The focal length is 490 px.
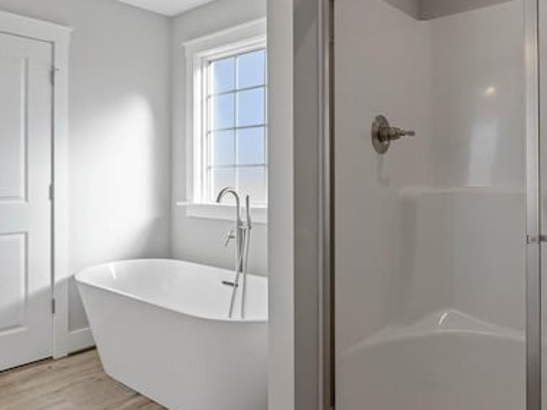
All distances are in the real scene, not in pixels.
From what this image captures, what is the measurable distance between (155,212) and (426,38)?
2325 millimetres

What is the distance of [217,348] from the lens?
7.19 feet

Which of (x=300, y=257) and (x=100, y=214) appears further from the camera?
(x=100, y=214)

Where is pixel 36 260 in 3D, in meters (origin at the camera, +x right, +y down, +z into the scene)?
(-1.48, 0.34, 2.98)

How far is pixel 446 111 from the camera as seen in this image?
2.16 metres

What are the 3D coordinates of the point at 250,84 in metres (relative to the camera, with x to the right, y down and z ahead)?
(-0.16, -0.83, 3.30)

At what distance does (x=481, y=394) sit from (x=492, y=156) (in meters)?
0.97

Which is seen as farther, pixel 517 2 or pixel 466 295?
pixel 466 295

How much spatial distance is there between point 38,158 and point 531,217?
269 cm

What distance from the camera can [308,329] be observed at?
1800 millimetres

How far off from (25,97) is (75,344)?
162 cm

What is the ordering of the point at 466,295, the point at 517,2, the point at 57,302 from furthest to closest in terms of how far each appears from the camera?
the point at 57,302 → the point at 466,295 → the point at 517,2

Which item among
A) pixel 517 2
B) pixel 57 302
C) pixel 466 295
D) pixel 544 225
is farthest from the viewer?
pixel 57 302

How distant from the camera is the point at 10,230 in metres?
2.85

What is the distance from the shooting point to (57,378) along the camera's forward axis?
9.14 feet

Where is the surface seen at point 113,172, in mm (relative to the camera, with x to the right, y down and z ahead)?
(-1138, -233, 3374)

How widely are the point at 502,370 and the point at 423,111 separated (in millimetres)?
1085

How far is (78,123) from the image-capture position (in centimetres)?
314

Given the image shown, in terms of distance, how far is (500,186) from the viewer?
6.84ft

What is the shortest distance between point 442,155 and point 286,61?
35.7 inches

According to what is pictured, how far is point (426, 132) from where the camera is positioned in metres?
2.17

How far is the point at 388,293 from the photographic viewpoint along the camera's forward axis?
211 cm

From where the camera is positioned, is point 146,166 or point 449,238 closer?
point 449,238
